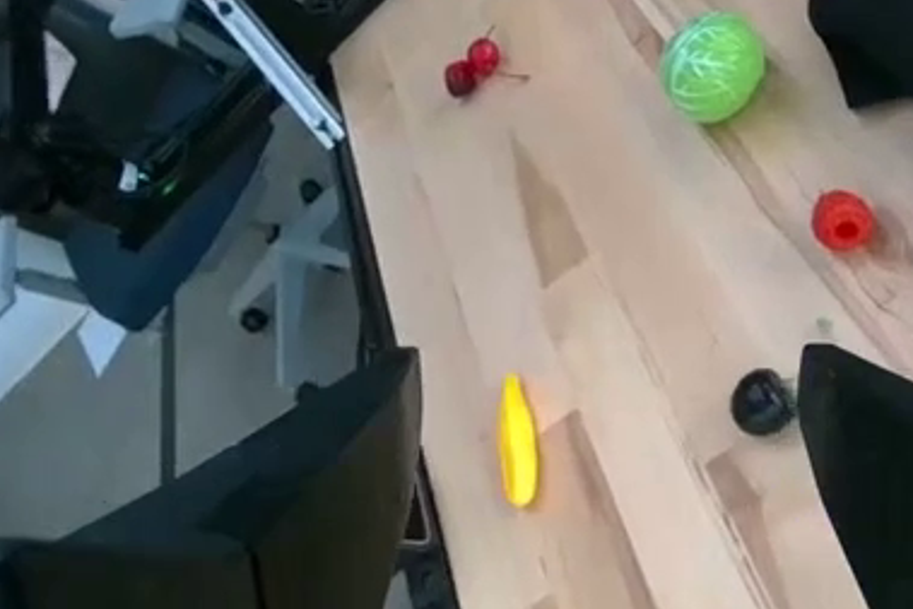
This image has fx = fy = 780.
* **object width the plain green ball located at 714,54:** 48mm.
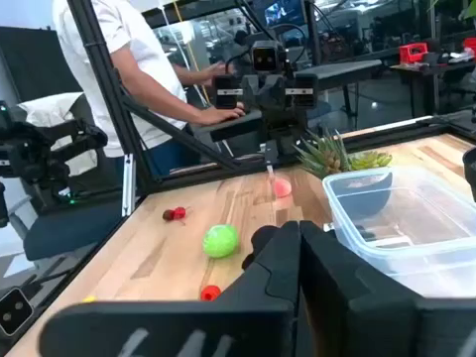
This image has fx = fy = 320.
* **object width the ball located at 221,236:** 48mm.
